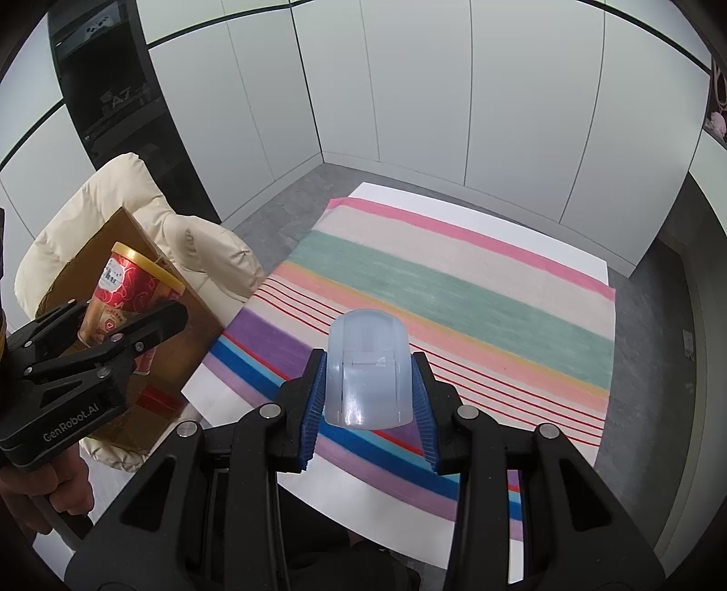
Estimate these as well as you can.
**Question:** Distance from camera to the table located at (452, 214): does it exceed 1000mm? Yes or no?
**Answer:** no

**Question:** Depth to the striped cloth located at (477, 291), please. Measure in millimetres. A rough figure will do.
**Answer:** 381mm

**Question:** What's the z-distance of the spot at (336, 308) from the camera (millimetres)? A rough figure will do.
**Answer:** 392mm

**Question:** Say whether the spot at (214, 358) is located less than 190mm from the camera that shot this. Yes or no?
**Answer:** no

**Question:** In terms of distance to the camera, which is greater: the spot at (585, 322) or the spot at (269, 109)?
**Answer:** the spot at (269, 109)

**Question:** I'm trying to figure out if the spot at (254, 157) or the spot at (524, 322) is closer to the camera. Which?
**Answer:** the spot at (524, 322)

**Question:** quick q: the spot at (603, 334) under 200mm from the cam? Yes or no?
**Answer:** no

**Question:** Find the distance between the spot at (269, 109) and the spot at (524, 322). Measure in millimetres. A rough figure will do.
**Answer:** 1390mm

